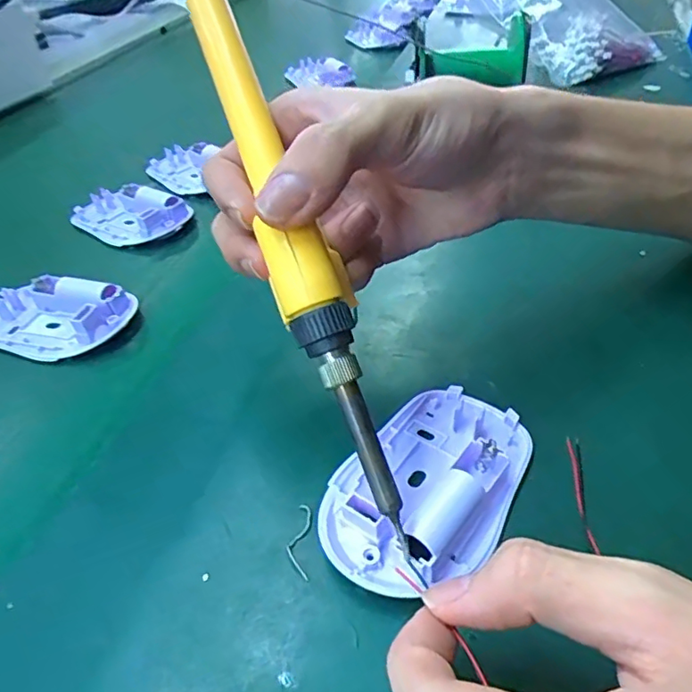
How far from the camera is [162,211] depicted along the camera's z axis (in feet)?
1.244

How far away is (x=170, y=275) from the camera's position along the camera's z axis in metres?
0.353

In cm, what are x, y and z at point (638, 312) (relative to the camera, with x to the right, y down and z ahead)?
(16.1, -1.8, 31.3)

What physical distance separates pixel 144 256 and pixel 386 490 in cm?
26.1

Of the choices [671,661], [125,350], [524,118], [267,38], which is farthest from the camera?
[267,38]

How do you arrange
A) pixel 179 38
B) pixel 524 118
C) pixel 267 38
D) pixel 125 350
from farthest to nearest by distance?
pixel 267 38
pixel 179 38
pixel 125 350
pixel 524 118

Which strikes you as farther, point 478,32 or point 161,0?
point 161,0

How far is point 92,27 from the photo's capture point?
0.763 meters

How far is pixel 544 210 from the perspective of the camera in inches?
9.79

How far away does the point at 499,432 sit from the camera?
23.5cm

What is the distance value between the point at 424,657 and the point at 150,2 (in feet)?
3.275

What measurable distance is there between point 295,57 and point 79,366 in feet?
3.535

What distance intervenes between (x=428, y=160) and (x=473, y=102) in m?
0.028

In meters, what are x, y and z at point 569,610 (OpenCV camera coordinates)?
(0.056, 0.066, 0.141)

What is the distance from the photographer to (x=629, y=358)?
0.301 metres

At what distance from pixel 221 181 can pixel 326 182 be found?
5.6 cm

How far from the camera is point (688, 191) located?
0.257 m

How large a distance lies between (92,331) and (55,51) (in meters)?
0.604

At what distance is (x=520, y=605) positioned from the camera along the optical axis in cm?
14.5

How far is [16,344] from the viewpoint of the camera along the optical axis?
30.3 cm

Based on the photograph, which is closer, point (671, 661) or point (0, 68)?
point (671, 661)

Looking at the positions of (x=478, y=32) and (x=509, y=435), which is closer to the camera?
(x=509, y=435)

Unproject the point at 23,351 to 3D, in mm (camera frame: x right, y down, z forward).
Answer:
(-171, 3, 300)
